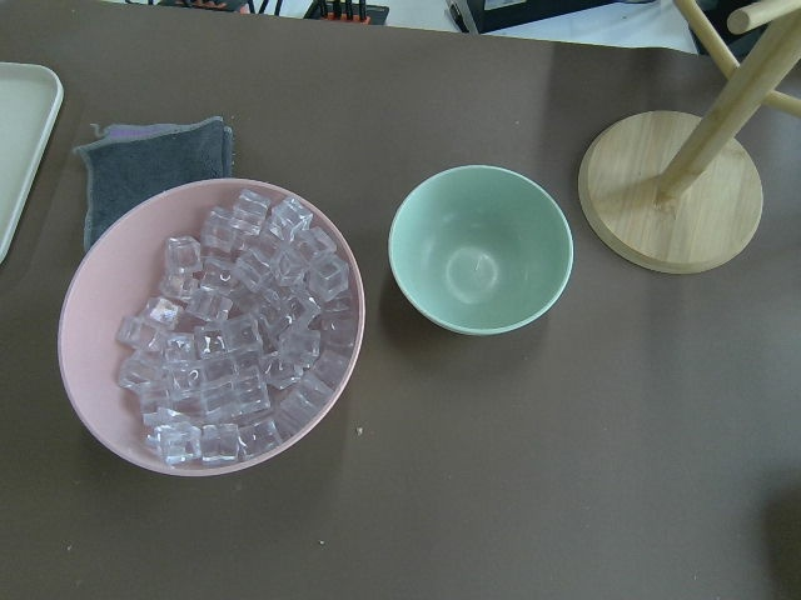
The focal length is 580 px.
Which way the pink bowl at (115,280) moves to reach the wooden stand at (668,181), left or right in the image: right.
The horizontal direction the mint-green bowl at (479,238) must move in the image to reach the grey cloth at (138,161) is left.
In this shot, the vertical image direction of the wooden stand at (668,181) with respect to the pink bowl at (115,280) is up.
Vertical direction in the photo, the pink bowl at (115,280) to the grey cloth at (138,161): up.
